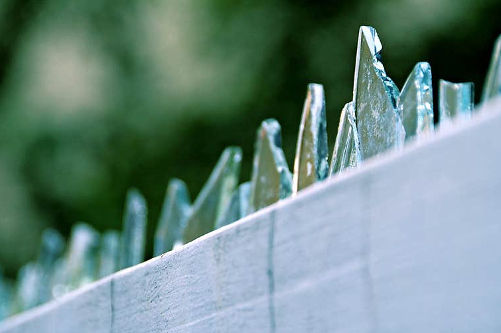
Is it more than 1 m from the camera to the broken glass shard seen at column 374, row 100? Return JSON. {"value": false}
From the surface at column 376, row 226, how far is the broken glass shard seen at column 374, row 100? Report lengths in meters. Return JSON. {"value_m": 0.136}
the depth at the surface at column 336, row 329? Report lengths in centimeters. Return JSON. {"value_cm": 66.0}
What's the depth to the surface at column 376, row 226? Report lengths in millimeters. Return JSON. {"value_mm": 634}
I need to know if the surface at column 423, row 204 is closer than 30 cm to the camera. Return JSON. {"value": false}
